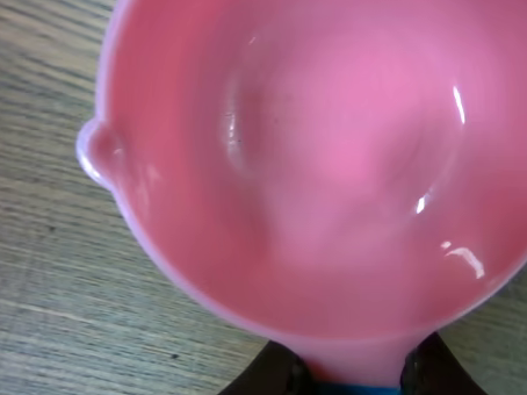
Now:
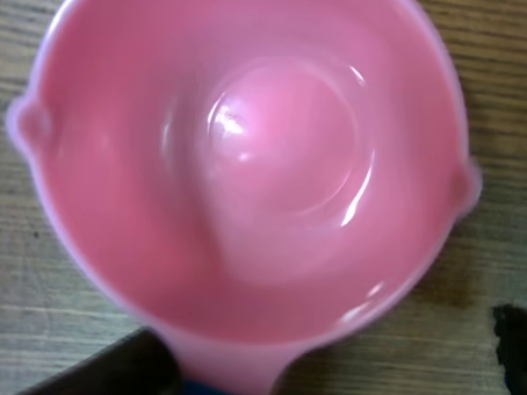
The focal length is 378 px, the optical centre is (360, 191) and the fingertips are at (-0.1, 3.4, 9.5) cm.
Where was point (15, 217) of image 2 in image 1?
[34, 208]
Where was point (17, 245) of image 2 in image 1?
[30, 237]
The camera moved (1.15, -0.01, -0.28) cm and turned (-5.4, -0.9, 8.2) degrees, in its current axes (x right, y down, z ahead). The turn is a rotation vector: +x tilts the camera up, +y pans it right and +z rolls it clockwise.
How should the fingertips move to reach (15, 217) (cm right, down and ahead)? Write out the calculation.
Match in image 1: (34, 208)
Lens distortion: small
With the camera's turn undone = (34, 208) rotated by (5.4, 0.9, -8.2) degrees = (49, 218)
Parallax in x = 49 − 15 = 34 px
Pixels from centre = 49 − 360 = -311 px
Depth = (focal length × move right − pixels from centre × move ahead) ÷ parallax = (378 × 1.15 − (-311) × (-0.28)) ÷ 34 = (434.7 − 87.08) ÷ 34 = 347.62 ÷ 34 = 10.2 cm
Right of the camera = (x − centre x) × depth ÷ focal length = (15 − 360) × 10.2 ÷ 378 = -9.3 cm
Down from the camera = (y − centre y) × depth ÷ focal length = (217 − 191) × 10.2 ÷ 378 = 0.7 cm
Offset = (right, down, depth) − fingertips = (-9.3, 0.7, 10.2) − (-0.1, 3.4, 9.5) = (-9.2, -2.7, 0.7) cm
If I closed now, would that point be between the fingertips? no
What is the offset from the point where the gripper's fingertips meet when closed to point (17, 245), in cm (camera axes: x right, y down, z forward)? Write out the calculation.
Match in image 1: (30, 237)
Lens distortion: small
With the camera's turn undone = (30, 237) rotated by (5.4, 0.9, -8.2) degrees = (51, 246)
Parallax in x = 51 − 17 = 34 px
Pixels from centre = 51 − 360 = -309 px
Depth = (focal length × move right − pixels from centre × move ahead) ÷ parallax = (378 × 1.15 − (-309) × (-0.28)) ÷ 34 = (434.7 − 86.52) ÷ 34 = 348.18 ÷ 34 = 10.2 cm
Right of the camera ≈ -9.4 cm
Down from the camera ≈ 1.5 cm
Offset = (right, down, depth) − fingertips = (-9.4, 1.5, 10.2) − (-0.1, 3.4, 9.5) = (-9.3, -1.9, 0.7) cm
If I closed now, would that point be between the fingertips? no
